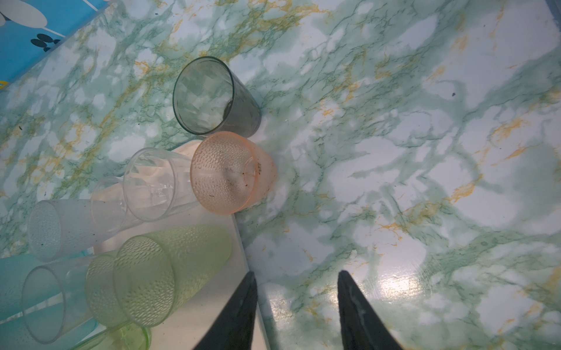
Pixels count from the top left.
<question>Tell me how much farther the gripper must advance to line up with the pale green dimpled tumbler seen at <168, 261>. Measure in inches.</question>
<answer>2.3 in.</answer>
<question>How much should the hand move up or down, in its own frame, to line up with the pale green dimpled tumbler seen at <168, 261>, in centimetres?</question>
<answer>Down 5.6 cm.</answer>
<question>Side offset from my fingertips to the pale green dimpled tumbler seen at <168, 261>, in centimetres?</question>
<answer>Left 10.9 cm.</answer>
